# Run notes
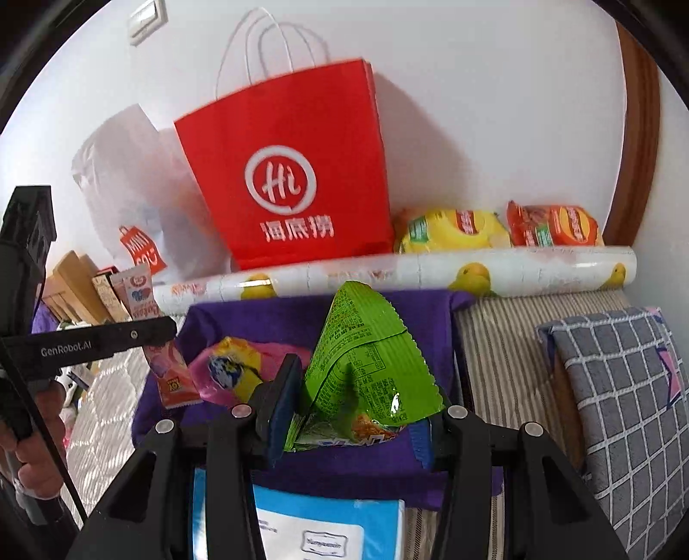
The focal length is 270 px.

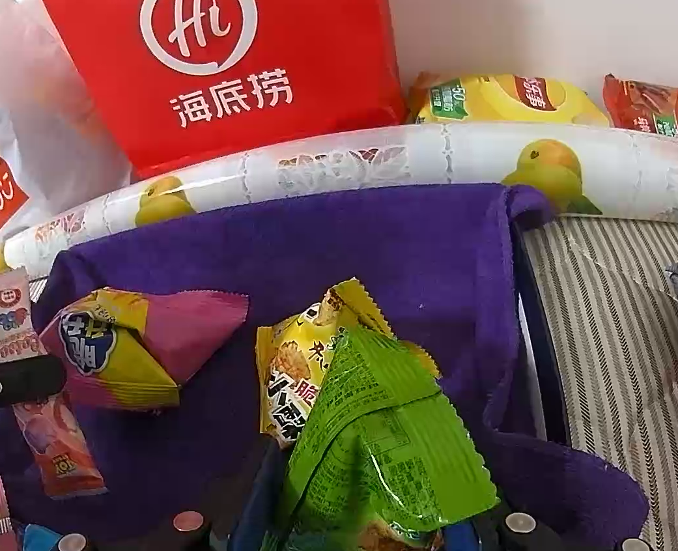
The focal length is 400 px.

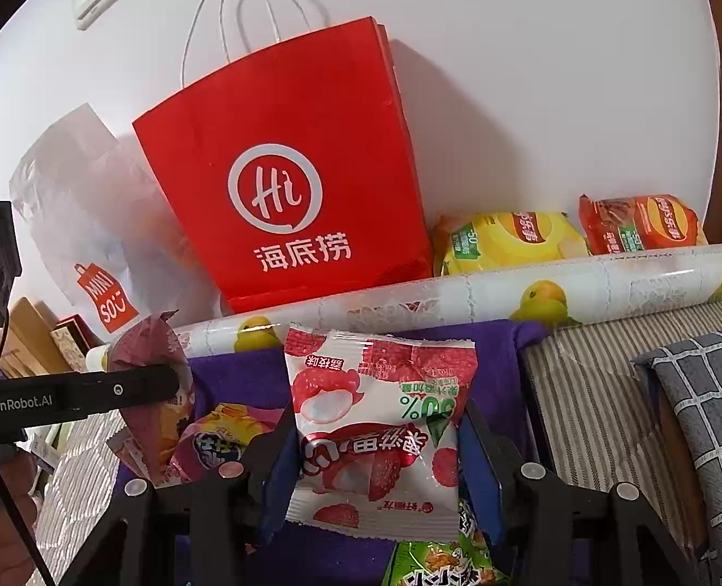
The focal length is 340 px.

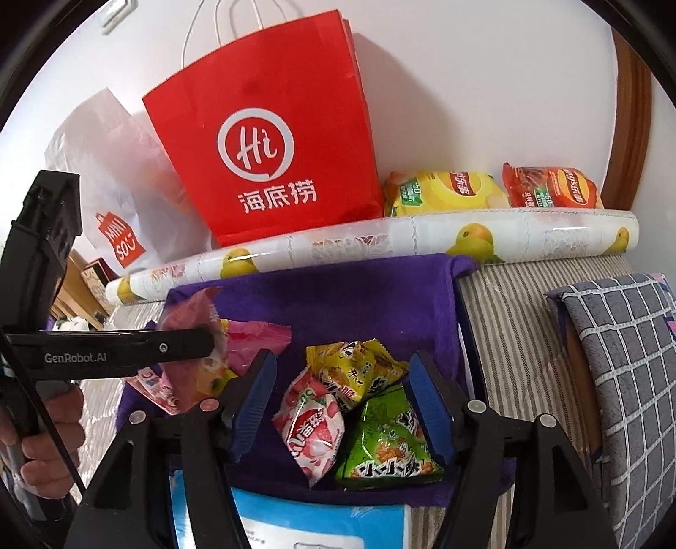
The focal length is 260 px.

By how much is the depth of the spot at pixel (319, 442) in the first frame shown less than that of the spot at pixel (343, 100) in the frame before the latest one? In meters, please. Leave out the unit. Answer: 0.114
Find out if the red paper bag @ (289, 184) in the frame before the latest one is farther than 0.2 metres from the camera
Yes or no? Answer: yes
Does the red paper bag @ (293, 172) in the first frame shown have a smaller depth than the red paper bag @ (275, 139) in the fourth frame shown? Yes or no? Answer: no
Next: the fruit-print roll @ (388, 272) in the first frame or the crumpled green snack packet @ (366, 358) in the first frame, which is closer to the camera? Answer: crumpled green snack packet
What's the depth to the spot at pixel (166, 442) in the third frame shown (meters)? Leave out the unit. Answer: 0.140
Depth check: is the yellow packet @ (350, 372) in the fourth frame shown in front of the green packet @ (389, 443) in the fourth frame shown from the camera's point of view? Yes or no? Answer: no
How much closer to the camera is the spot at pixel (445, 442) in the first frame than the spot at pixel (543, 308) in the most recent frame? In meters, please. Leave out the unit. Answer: 0.142
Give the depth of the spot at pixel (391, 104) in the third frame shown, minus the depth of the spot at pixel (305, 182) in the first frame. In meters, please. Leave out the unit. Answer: -0.051
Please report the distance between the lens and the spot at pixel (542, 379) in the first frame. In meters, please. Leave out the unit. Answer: 0.208
